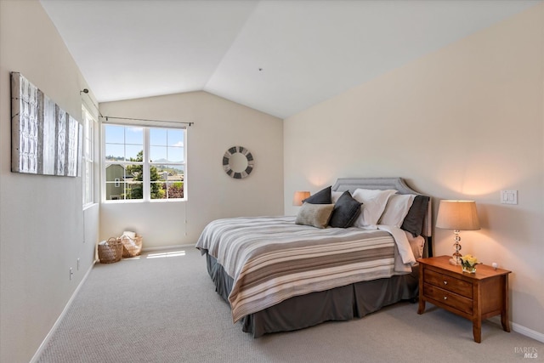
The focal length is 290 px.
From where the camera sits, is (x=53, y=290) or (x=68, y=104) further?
(x=68, y=104)

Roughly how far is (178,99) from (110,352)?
14.3 ft

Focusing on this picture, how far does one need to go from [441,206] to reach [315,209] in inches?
52.4

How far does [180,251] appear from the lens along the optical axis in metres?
5.11

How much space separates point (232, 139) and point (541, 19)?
460cm

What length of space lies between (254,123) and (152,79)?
2218 millimetres

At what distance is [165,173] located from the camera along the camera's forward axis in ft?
17.7

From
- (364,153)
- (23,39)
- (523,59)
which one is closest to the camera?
(23,39)

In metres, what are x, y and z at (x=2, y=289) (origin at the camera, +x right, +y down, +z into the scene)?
(-1.49, 0.60, 1.58)

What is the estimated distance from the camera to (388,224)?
10.1ft

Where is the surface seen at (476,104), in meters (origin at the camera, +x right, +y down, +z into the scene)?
(1.91, -0.72, 2.68)

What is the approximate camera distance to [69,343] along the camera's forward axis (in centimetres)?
223

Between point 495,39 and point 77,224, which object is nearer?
point 495,39

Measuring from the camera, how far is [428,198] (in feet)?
9.91

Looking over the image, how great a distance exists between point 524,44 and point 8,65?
3682 mm

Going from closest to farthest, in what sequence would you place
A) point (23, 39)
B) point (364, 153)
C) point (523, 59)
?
point (23, 39), point (523, 59), point (364, 153)

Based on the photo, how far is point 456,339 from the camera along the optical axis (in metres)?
2.24

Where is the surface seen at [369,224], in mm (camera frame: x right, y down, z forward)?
(1071, 477, 3150)

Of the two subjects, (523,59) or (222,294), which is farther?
(222,294)

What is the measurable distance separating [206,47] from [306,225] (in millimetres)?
2542

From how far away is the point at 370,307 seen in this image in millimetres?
2680

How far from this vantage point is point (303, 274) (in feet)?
7.80

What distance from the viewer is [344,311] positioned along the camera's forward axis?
255cm
